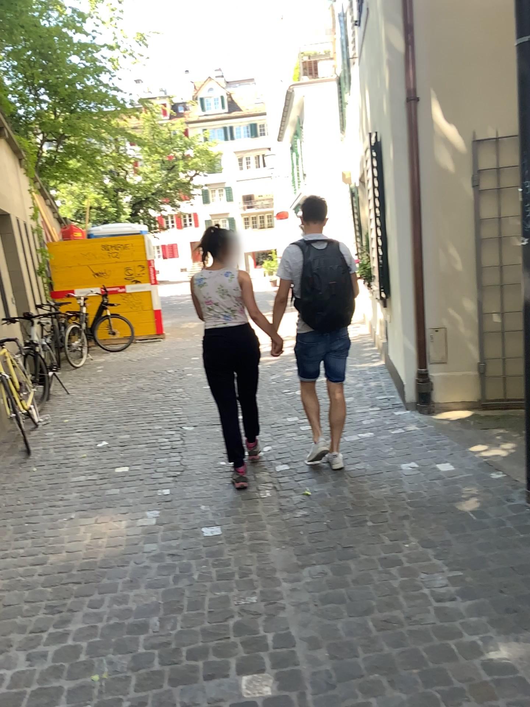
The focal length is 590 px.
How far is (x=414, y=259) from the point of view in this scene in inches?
187

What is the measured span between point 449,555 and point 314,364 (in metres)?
1.46

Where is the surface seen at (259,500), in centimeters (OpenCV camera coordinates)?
(-4, 90, 357)

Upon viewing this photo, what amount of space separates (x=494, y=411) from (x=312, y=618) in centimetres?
299

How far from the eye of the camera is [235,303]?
378 centimetres

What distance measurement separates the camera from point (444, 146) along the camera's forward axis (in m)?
4.57

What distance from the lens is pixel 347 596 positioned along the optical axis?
248 cm

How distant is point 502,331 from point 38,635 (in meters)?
3.90

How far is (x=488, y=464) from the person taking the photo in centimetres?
373

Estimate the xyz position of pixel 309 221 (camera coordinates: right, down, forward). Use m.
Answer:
(0.26, -0.79, 3.58)

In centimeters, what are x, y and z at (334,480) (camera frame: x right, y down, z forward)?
(43, 82, 375)

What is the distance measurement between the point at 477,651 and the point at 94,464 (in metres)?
3.07

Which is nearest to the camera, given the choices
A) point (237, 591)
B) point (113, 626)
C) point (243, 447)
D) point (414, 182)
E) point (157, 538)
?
point (113, 626)

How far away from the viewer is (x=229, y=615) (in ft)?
7.87

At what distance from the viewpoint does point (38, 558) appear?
298 centimetres

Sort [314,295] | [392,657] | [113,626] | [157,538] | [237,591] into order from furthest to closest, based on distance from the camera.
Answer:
1. [314,295]
2. [157,538]
3. [237,591]
4. [113,626]
5. [392,657]

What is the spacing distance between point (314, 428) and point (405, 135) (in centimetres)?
240

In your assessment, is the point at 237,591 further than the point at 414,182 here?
No

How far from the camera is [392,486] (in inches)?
140

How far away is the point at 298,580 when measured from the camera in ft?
8.65

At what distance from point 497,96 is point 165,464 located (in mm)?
3674

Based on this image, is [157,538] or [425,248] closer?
[157,538]
